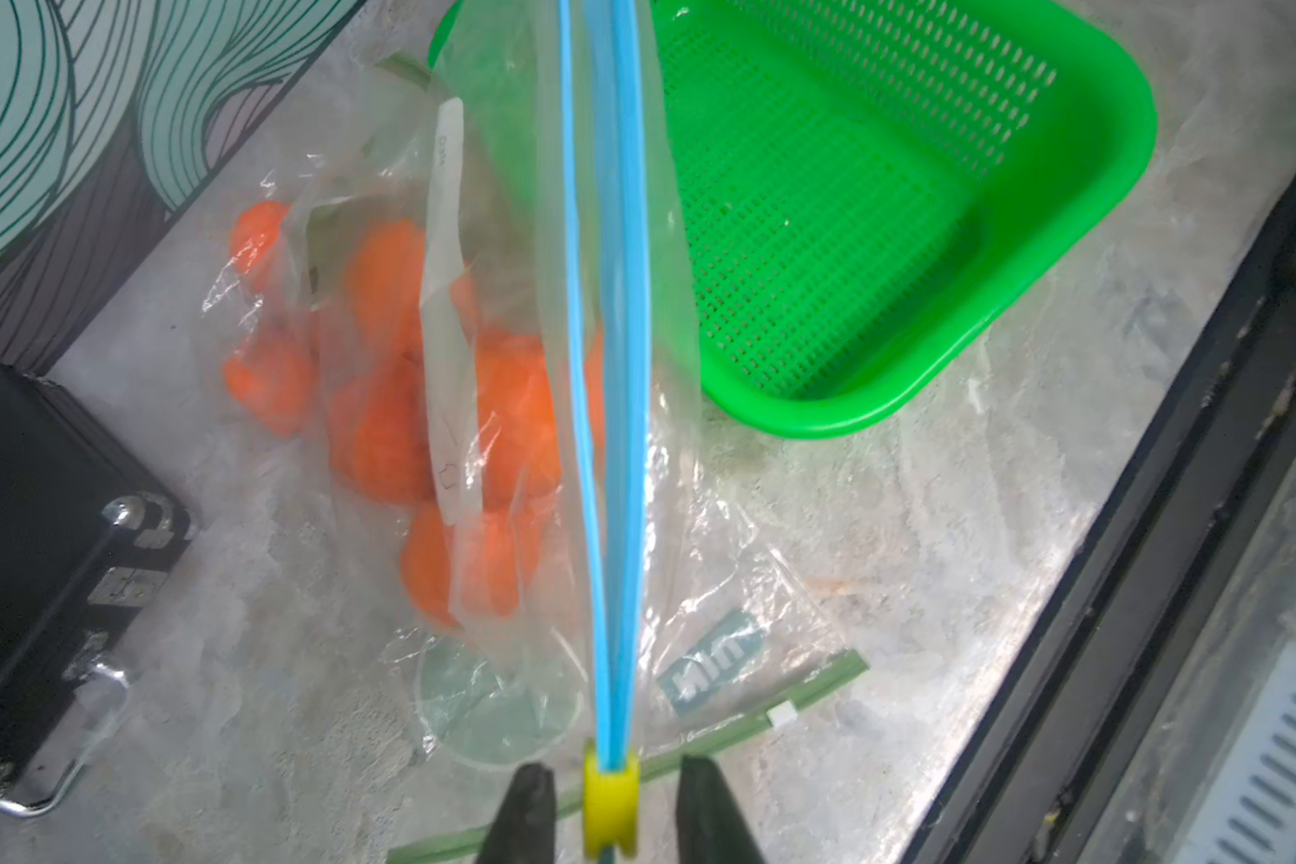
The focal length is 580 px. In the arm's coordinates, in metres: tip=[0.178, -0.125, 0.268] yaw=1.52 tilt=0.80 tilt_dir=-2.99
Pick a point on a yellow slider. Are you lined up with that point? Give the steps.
Yellow slider: pixel (610, 806)
Where the gripper would land if lowered vertically: (613, 779)
Error right in the picture: about 0.001 m
Error up in the picture: about -0.002 m
Picture right, in the arm's axes = (cos(yaw), sin(yaw)) = (cos(1.52), sin(1.52)) = (0.051, 0.999)
Picture up, in the arm's axes = (-sin(yaw), cos(yaw)) = (-0.999, 0.051)
Move = error right * picture right + error up * picture up = 0.001 * (0.051, 0.999) + (-0.002) * (-0.999, 0.051) = (0.002, 0.001) m
Goal = tip + move = (0.178, -0.125) + (0.002, 0.001) = (0.180, -0.124) m
Distance to move = sqrt(0.002^2 + 0.001^2) = 0.002 m
Lined up (within 0.02 m)? 0.002 < 0.02, so yes
